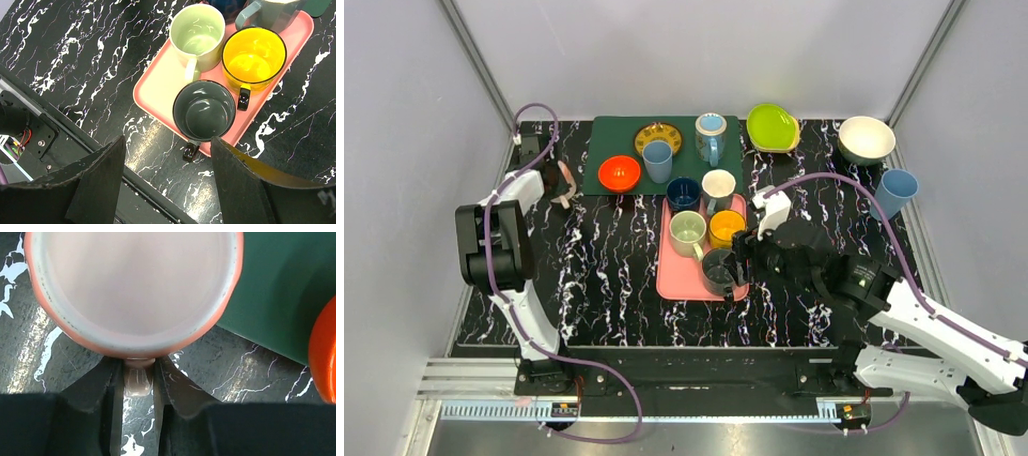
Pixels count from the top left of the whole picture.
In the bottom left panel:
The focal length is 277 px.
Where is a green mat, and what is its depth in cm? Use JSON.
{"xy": [306, 236], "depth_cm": 19.4}
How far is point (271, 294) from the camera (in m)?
0.200
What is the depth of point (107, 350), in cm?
10.6
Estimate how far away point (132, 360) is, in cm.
11.7
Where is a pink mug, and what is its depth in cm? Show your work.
Pixel: (133, 251)
Endpoints: (25, 254), (242, 254)
Size in the image = 242 - 25 = 217 px
Physical size: about 8.3 cm
Distance = focal length * physical size / size in the image = 277 * 8.3 / 217 = 10.6 cm
